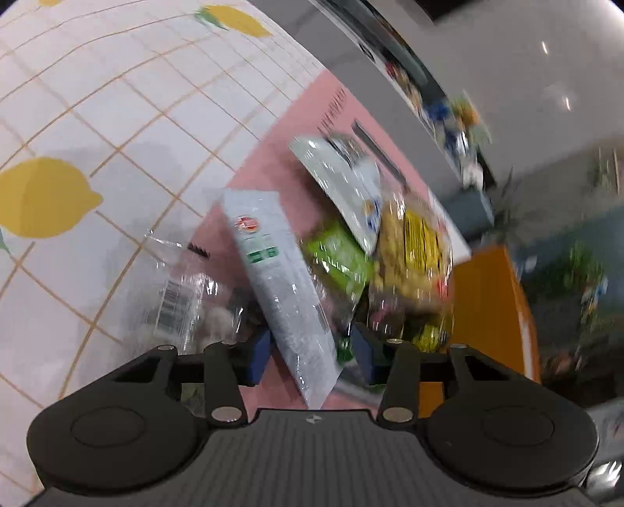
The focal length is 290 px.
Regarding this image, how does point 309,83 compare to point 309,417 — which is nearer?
point 309,417

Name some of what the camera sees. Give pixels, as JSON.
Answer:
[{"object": "pale blue packet", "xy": [281, 281]}]

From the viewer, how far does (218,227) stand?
178 millimetres

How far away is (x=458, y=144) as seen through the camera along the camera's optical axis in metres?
1.494

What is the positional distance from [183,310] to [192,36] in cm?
27.4

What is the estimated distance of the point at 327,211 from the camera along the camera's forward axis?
0.849 feet

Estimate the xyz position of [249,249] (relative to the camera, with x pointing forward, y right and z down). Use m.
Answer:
(0.155, -0.034, -0.009)

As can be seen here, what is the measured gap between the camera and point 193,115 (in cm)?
18.8

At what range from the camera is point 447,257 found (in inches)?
10.18

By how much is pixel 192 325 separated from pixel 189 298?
1.5cm

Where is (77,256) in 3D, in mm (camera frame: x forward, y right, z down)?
(108, -116, -4)

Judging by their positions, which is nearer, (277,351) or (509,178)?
(277,351)

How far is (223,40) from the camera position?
0.793 feet

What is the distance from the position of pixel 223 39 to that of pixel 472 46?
5.300ft

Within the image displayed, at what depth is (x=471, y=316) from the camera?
279 millimetres

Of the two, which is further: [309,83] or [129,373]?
[309,83]

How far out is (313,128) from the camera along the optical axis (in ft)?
0.981

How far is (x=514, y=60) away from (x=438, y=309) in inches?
70.77
